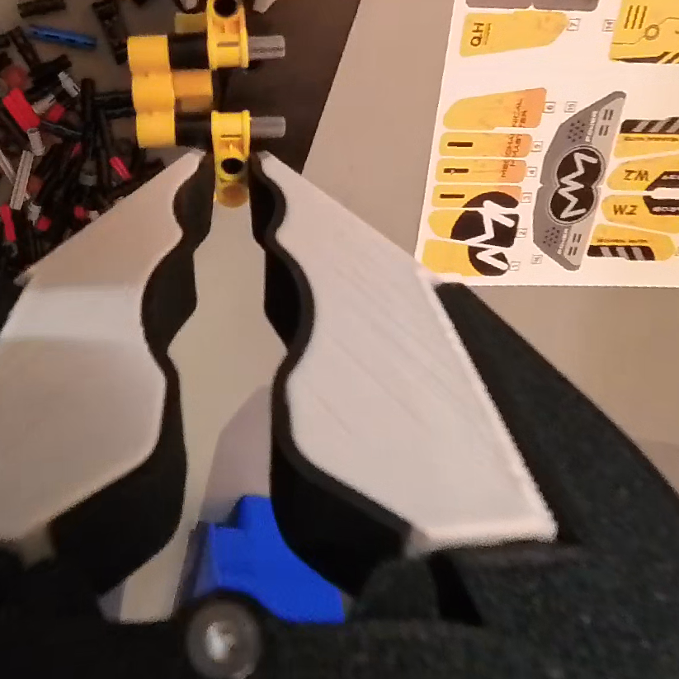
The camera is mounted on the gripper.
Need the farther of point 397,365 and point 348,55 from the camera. point 348,55
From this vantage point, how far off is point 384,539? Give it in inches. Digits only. 2.8
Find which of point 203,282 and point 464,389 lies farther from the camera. point 203,282
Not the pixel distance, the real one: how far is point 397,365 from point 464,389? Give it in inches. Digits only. 0.3
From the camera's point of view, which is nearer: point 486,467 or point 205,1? point 486,467
